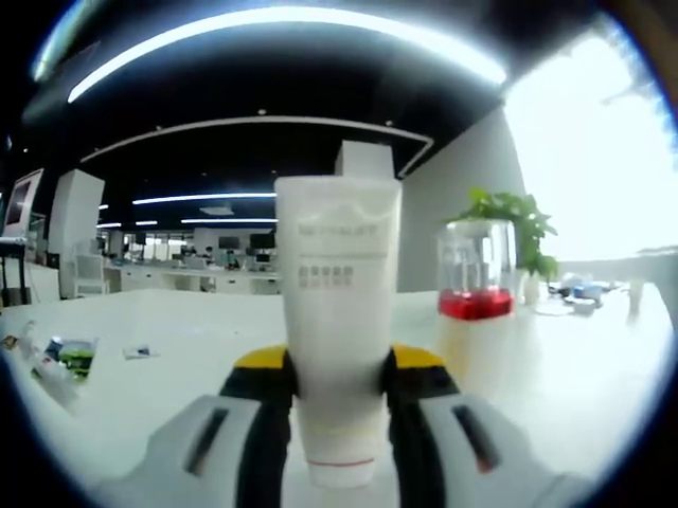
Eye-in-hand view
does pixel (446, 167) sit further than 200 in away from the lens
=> Nope
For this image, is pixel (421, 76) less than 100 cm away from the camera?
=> Nope
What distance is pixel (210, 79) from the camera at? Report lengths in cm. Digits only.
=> 155.4
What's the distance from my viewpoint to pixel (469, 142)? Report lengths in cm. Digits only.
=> 212.7
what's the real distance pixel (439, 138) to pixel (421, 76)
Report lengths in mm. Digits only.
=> 1245
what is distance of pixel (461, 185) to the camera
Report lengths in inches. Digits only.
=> 94.1
